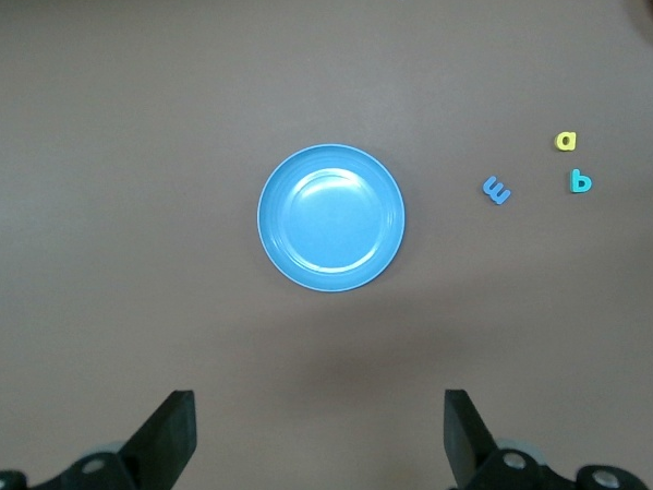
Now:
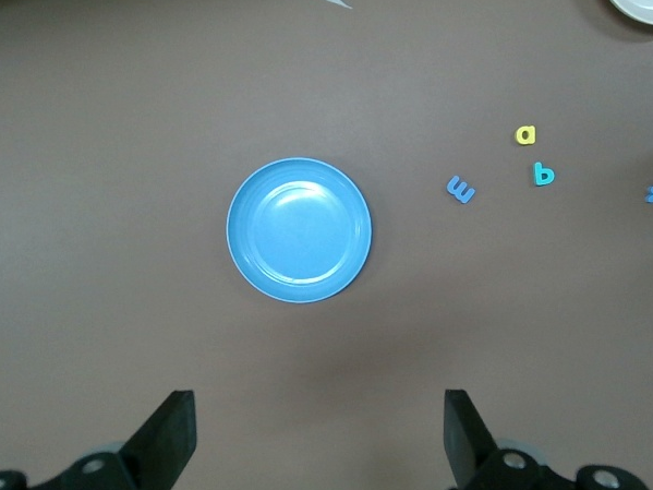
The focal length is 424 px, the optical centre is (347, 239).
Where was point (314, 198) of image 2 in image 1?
[348, 187]
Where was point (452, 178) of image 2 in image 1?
[489, 178]
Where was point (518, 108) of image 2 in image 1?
[560, 113]
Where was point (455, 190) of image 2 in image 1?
[490, 190]
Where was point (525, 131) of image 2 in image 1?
[566, 137]
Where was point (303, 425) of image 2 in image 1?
[317, 416]
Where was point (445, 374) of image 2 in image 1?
[464, 376]
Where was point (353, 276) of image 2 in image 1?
[382, 269]
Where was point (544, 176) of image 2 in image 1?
[581, 183]
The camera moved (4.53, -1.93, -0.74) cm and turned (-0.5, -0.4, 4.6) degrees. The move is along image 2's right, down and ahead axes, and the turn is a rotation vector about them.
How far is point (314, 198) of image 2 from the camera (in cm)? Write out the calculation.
Same point in image 1: (348, 187)
Lens distortion: small
Corrected for the turn = (348, 187) rotated by (0.5, 0.4, -4.6) degrees = (347, 183)
Disparity in x = 347 - 314 = 33 px
Pixels from centre = 347 - 347 = 0 px
Depth = (focal length · move right - pixels from centre · move ahead) / disparity = (424 · 4.53 - 0 · (-0.74)) / 33 = (1920.72 - 0) / 33 = 1920.72 / 33 = 58.2 cm
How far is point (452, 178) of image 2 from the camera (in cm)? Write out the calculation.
Same point in image 1: (489, 178)
Lens distortion: small
Corrected for the turn = (489, 178) rotated by (0.5, 0.4, -4.6) degrees = (487, 163)
Disparity in x = 487 - 452 = 35 px
Pixels from centre = 487 - 347 = 140 px
Depth = (focal length · move right - pixels from centre · move ahead) / disparity = (424 · 4.53 - 140 · (-0.74)) / 35 = (1920.72 - (-103.6)) / 35 = 2024.32 / 35 = 57.8 cm
